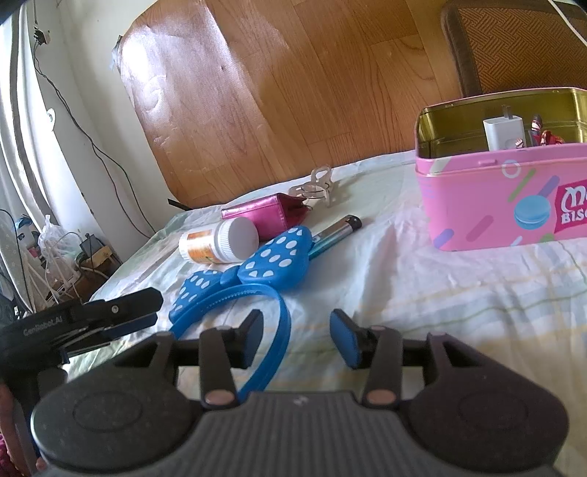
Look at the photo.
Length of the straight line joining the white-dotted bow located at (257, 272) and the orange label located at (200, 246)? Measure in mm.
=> 143 millimetres
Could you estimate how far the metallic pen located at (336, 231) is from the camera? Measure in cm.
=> 26.0 centimetres
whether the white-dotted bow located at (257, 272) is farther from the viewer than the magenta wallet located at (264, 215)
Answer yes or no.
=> no
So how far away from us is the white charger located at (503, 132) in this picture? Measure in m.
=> 0.217 metres
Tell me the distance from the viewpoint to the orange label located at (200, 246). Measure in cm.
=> 31.4 centimetres
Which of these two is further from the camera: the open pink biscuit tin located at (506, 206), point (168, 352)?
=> the open pink biscuit tin located at (506, 206)
